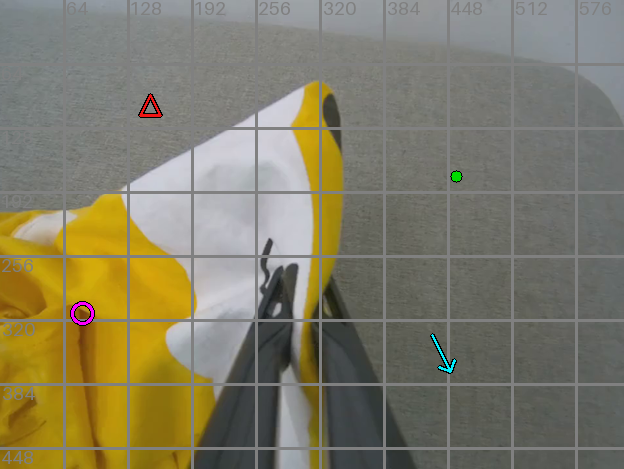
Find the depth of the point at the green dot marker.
24.3 cm
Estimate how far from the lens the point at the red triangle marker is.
24.9 cm
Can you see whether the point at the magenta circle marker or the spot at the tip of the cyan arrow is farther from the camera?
the spot at the tip of the cyan arrow
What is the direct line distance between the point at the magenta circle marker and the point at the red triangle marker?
17.8 cm
